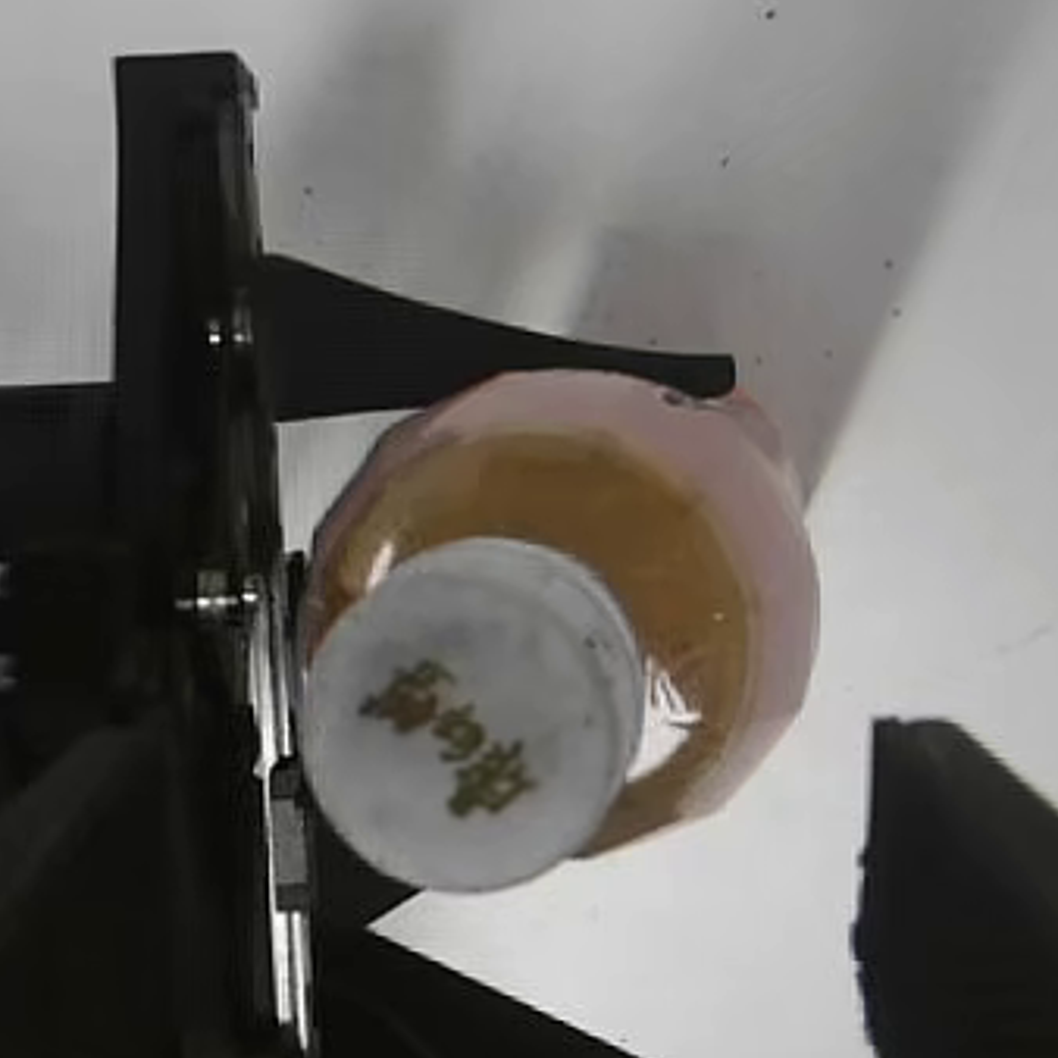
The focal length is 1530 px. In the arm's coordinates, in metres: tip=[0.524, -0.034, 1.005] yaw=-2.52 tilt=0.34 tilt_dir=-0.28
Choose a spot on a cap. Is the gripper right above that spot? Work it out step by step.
Cap: at (471, 718)
Spot straight below the gripper: (518, 840)
Error right in the image ≈ -0.003 m
Error up in the image ≈ 0.010 m
Image right, in the arm's axes = (cos(yaw), sin(yaw)) = (cos(-2.52), sin(-2.52)) = (-0.813, -0.582)
Image up, in the arm's axes = (-sin(yaw), cos(yaw)) = (0.582, -0.813)
Move = error right * image right + error up * image up = -0.003 * (-0.813, -0.582) + 0.010 * (0.582, -0.813) = (0.008, -0.006) m
Target = tip + move = (0.524, -0.034) + (0.008, -0.006) = (0.532, -0.040) m
Length of the move = sqrt(0.008^2 + (-0.006)^2) = 0.010 m
Lined up (within 0.02 m)? 0.010 < 0.02, so yes
